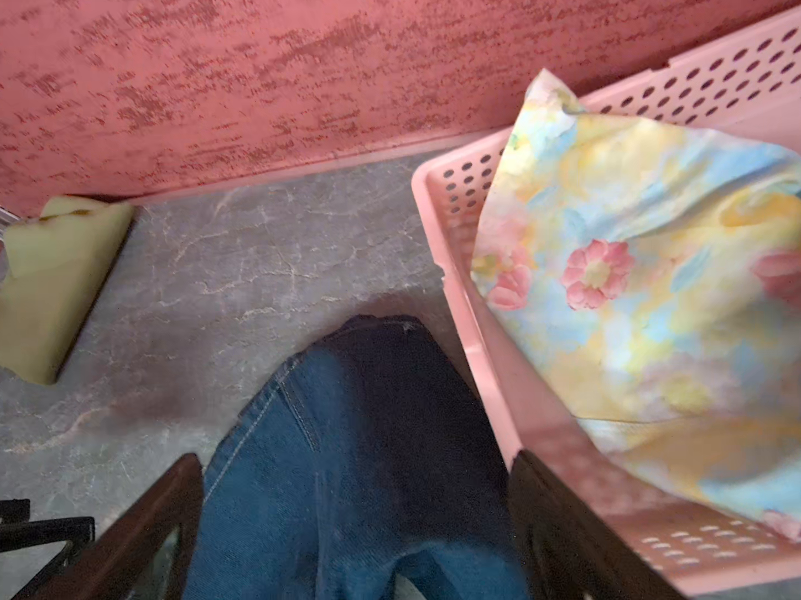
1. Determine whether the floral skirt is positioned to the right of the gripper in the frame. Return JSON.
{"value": true}
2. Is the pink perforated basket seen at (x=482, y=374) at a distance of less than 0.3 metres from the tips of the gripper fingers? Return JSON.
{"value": true}
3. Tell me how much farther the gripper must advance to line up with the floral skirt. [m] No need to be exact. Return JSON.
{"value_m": 0.14}
